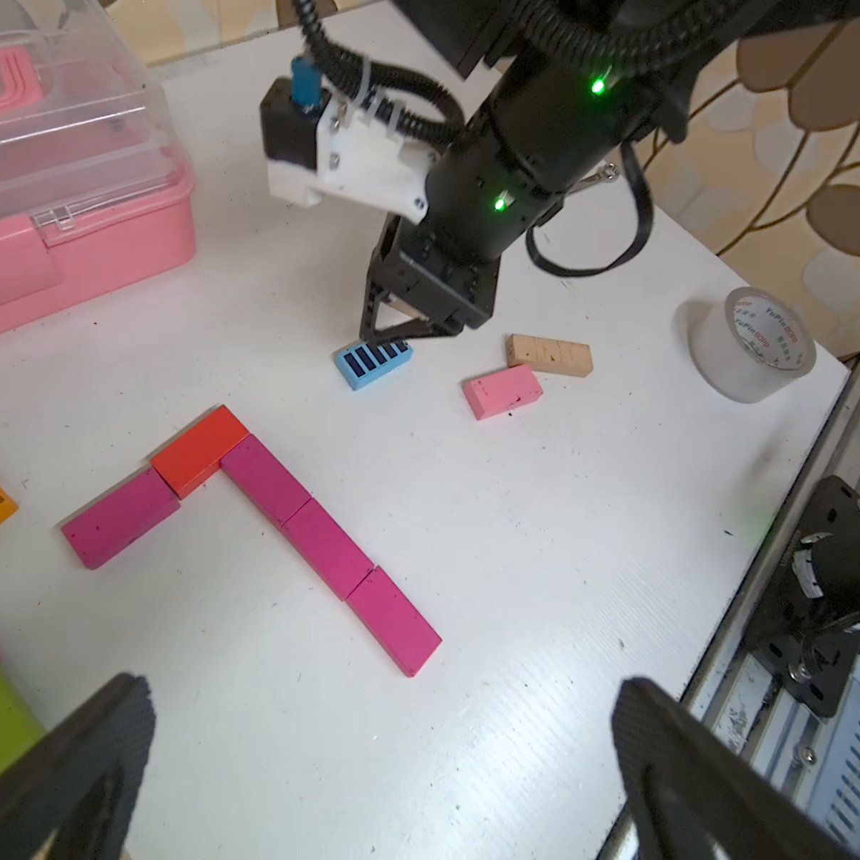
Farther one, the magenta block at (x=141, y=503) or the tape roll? the tape roll
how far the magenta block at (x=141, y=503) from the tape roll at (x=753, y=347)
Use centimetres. approximately 53.7 cm
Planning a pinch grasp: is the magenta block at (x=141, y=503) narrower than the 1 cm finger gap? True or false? false
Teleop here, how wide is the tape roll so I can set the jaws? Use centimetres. approximately 10.6 cm
